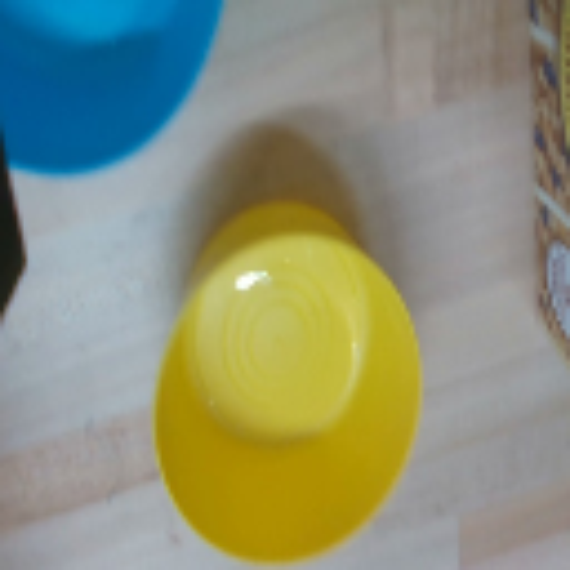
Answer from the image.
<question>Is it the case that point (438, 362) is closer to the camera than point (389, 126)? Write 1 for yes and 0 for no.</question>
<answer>0</answer>
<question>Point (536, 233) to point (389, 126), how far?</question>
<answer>9.0 cm</answer>
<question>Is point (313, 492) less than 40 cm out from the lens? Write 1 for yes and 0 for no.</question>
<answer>1</answer>
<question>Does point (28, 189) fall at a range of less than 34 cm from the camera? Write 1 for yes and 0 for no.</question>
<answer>1</answer>
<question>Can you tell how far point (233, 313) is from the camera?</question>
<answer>25.8 cm</answer>
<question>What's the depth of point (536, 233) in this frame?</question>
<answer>27.1 cm</answer>
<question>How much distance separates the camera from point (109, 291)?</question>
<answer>24.6 cm</answer>
